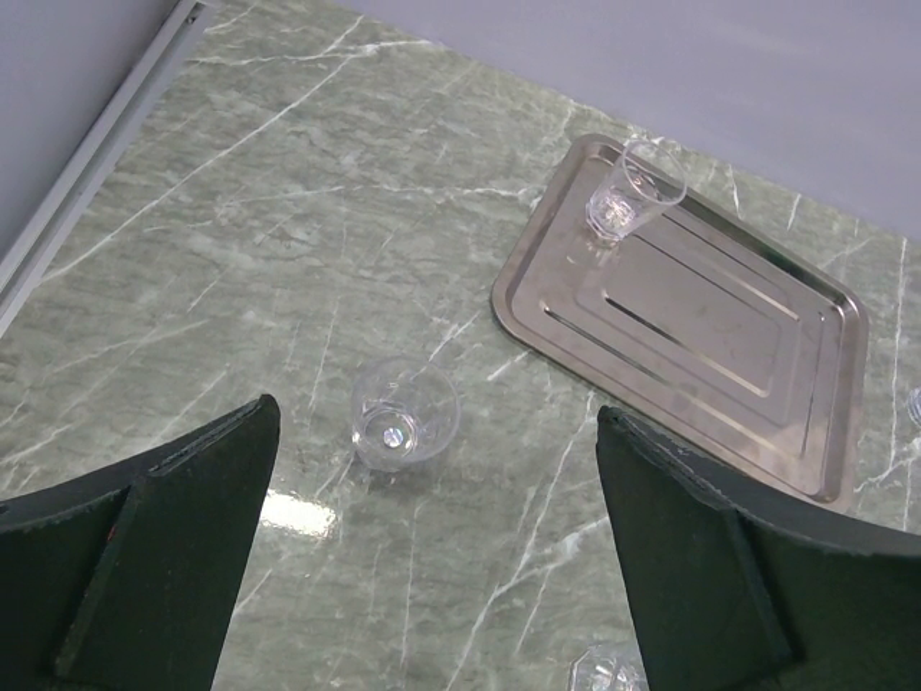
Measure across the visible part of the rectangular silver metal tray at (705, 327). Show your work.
Real span ≈ 35.0 cm
Opposite edges: (530, 219), (859, 413)
Span in the image = √((859 − 530)² + (413 − 219)²) = 382 px
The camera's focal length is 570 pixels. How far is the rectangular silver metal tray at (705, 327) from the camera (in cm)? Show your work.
Depth = focal length × real span / span in the image = 570 × 35.0 / 382 = 52.2 cm
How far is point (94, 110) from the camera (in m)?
0.448
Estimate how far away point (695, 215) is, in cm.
56.5
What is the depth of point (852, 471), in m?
0.477
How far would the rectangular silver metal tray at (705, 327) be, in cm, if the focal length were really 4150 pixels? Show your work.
Depth = focal length × real span / span in the image = 4150 × 35.0 / 382 = 380.2 cm
